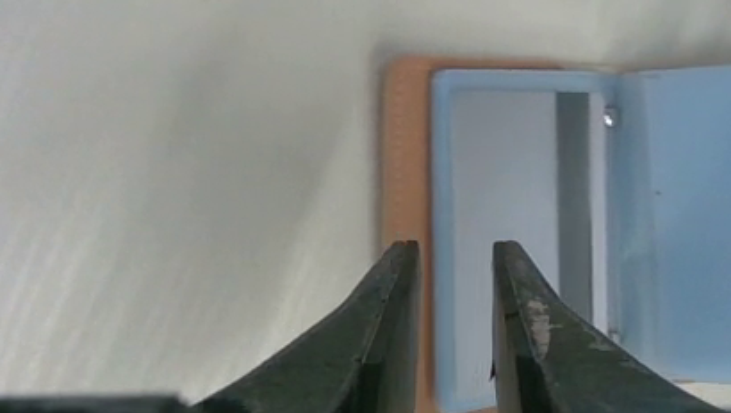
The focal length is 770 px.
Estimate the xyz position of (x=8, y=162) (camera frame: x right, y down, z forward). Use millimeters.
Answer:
(-77, -10, 179)

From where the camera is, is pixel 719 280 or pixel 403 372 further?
pixel 719 280

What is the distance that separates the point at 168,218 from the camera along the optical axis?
192 millimetres

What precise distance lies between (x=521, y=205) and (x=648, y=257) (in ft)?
0.15

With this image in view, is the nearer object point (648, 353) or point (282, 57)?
point (282, 57)

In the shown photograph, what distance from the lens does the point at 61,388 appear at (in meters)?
0.19

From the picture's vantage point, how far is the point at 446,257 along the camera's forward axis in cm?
20.7

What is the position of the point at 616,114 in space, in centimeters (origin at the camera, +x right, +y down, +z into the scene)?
(7.7, -2.8, 22.8)

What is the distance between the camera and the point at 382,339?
9.7cm

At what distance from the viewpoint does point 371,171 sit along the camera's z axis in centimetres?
21.1

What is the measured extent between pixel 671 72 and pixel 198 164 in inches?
5.50

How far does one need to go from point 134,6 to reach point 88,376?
0.09m

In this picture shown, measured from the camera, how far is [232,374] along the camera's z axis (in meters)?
0.20

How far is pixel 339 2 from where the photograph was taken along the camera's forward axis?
0.20m

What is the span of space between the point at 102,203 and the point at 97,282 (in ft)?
0.06

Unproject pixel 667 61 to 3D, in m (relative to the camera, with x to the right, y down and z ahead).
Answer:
(0.102, -0.049, 0.248)

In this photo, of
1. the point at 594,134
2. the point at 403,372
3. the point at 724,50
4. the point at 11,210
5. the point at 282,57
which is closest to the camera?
the point at 403,372

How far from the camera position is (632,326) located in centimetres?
23.4

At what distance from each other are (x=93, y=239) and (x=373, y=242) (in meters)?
0.07

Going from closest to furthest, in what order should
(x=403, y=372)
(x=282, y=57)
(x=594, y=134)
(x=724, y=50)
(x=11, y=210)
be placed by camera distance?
(x=403, y=372) < (x=11, y=210) < (x=282, y=57) < (x=594, y=134) < (x=724, y=50)

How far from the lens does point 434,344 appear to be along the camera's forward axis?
0.693 feet

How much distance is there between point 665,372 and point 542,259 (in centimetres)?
5.5

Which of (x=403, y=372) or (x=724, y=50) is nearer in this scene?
(x=403, y=372)
